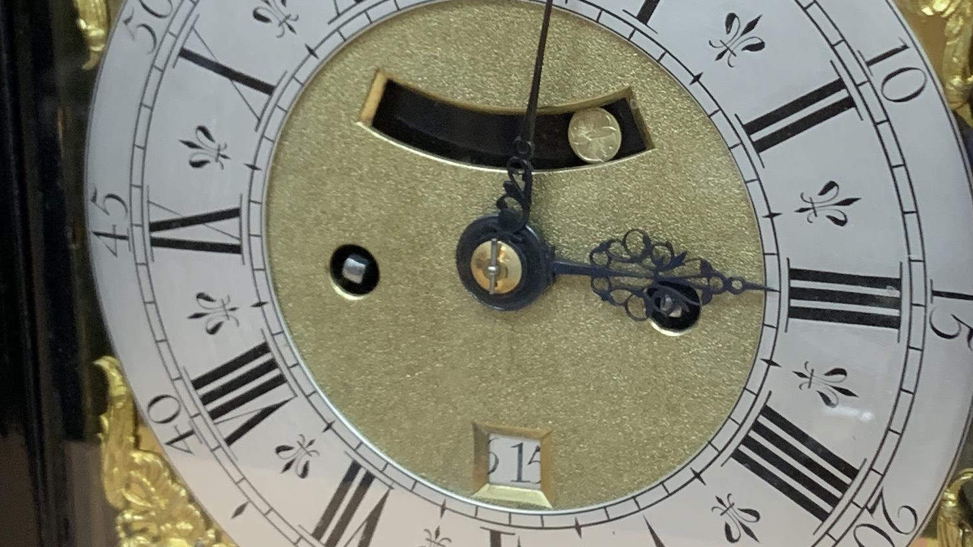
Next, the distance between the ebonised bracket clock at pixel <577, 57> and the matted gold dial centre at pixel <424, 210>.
About 3.9 centimetres apart.
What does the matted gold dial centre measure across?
Roughly 8.9 centimetres.
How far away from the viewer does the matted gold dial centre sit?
46.1 centimetres, roughly.
